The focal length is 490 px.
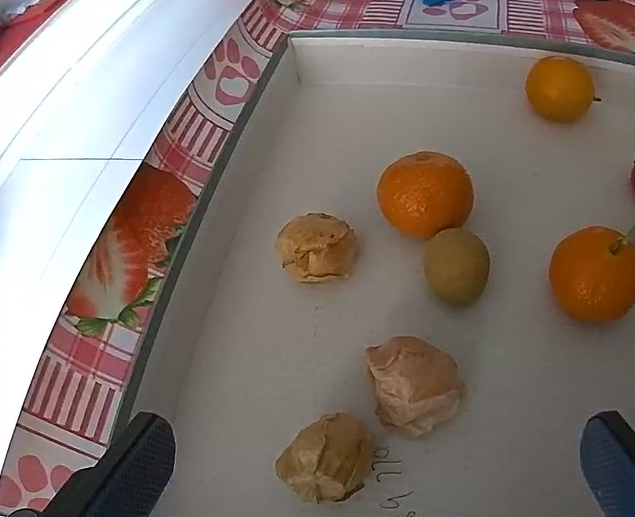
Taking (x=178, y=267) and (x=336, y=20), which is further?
(x=336, y=20)

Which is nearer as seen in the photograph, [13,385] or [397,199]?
[397,199]

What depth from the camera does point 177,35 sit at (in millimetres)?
1514

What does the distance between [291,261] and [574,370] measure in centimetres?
11.4

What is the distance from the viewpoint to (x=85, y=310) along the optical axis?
18.8cm

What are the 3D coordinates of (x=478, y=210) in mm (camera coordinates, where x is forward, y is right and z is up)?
(202, 70, 21)

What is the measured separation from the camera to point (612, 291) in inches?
5.66

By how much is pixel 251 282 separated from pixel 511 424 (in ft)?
0.389

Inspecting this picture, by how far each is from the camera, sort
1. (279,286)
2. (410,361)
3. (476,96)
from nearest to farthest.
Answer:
1. (410,361)
2. (279,286)
3. (476,96)

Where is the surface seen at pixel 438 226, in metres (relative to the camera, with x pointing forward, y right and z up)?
(0.180, 0.046, 0.012)

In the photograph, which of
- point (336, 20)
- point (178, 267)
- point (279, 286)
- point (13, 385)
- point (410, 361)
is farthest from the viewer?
point (13, 385)

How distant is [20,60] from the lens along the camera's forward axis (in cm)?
121.7

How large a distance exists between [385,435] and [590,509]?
7.7 cm

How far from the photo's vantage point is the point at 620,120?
216mm

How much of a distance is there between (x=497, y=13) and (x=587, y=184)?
16.9 centimetres

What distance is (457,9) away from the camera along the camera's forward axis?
0.305 metres

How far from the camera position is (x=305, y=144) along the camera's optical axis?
0.246 meters

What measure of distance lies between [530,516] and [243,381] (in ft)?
0.378

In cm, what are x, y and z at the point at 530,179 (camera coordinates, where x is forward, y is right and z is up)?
(20.6, 9.7, 3.7)

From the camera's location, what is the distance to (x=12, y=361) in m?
0.925

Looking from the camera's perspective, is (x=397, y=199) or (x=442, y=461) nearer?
(x=442, y=461)

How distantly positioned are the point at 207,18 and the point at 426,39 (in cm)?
156.6

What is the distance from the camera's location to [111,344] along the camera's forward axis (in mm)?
195
